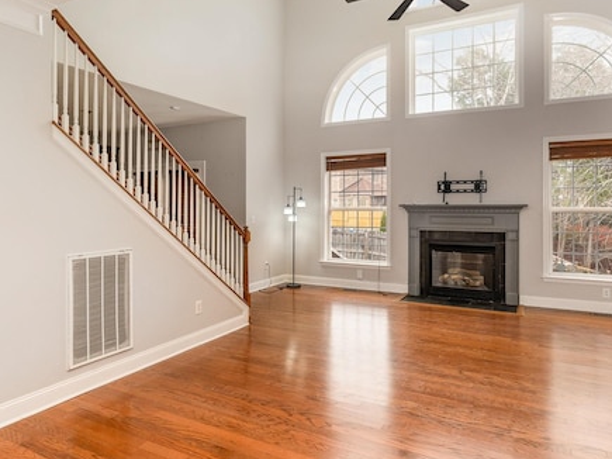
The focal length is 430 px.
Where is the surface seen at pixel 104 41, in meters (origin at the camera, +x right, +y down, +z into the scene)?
(-2.01, -1.88, 4.25)

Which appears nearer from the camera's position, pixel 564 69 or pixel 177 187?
pixel 177 187

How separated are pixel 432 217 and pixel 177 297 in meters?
3.91

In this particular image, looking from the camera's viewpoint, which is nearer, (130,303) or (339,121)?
(130,303)

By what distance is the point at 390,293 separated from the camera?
21.9 ft

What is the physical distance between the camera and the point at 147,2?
4.66 meters

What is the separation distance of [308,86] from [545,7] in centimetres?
354

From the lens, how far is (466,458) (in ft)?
7.71

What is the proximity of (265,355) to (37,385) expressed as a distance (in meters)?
1.79

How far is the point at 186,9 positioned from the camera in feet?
17.1

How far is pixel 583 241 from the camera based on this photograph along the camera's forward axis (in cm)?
564

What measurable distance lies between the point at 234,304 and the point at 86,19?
3.21 metres

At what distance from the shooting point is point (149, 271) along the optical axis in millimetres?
3729

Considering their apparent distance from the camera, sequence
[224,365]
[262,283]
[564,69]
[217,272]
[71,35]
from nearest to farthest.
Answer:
[71,35] < [224,365] < [217,272] < [564,69] < [262,283]

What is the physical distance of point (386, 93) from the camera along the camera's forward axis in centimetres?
674

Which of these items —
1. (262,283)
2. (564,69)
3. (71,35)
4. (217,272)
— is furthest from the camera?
(262,283)

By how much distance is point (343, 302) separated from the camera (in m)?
6.15

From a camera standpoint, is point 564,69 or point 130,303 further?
point 564,69

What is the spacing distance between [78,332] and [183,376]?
0.87 m

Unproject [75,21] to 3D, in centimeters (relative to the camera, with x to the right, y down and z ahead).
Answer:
(-216, -194, 397)

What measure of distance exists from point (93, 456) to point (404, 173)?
17.7ft

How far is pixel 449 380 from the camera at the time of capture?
341 cm

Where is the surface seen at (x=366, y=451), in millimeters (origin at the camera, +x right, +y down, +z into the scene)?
(336, 1229, 2418)
